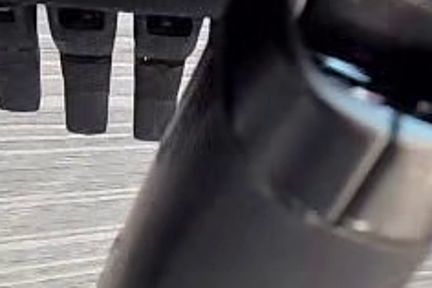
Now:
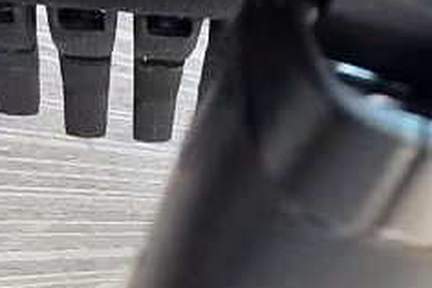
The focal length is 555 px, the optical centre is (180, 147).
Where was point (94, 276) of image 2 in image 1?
out of view
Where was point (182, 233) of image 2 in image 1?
on the gripper
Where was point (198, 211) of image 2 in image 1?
on the gripper
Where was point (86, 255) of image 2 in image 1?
out of view
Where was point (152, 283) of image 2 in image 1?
on the gripper
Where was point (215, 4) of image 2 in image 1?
on the gripper
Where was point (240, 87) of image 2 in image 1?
on the gripper
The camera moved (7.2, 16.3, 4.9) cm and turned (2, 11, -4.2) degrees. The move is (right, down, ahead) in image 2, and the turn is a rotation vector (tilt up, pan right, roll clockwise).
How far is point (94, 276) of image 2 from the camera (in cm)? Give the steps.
Same point in image 1: out of view, so can't triangulate
Estimated depth ≈ 67.9 cm
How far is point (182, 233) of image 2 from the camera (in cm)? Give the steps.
Same point in image 1: it moves with the camera, so can't triangulate
Estimated depth ≈ 6.0 cm
